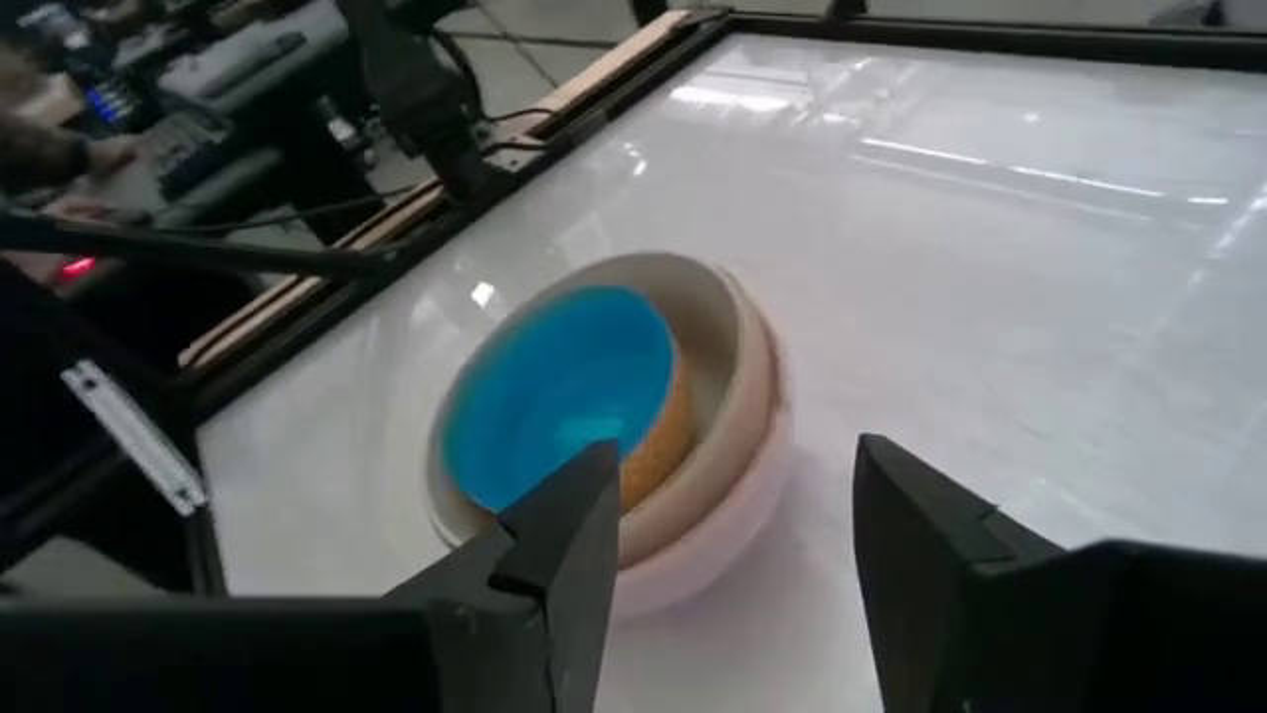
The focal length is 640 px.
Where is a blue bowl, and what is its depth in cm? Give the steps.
Location: (565, 385)
Endpoints: (442, 441), (672, 342)
Size in pixels = √((672 − 442)² + (441 − 342)²) = 250 px
True size ≈ 12.0 cm
Distance from the camera = focal length × true size / size in pixels = 640 × 12.0 / 250 = 30.7 cm
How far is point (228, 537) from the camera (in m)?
0.479
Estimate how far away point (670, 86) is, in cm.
75.1
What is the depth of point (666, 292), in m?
0.325
